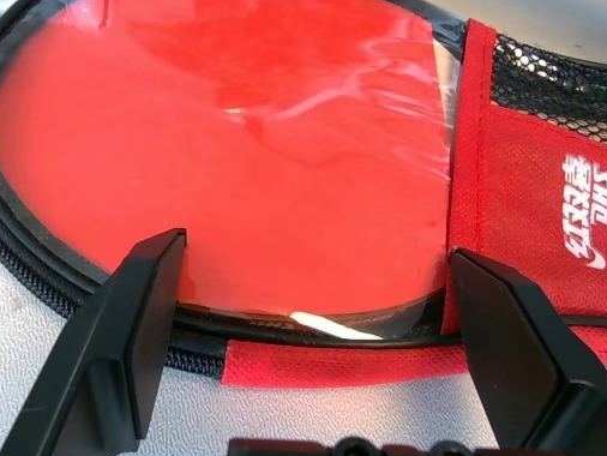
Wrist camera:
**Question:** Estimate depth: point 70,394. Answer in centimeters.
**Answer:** 6.6

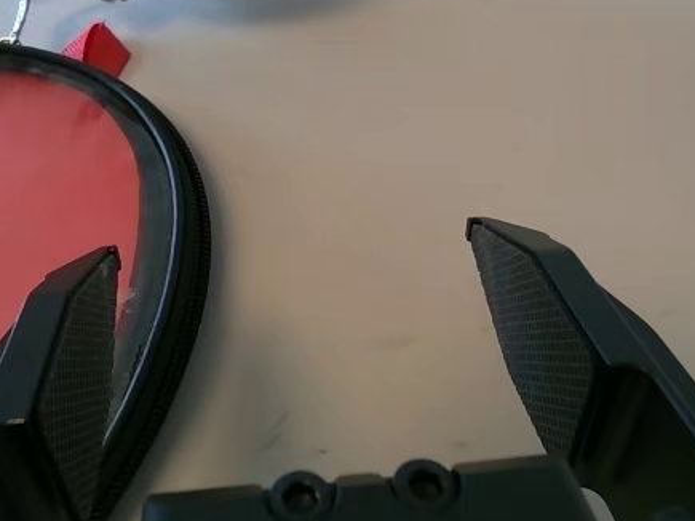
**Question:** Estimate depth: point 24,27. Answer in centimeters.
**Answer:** 23.1

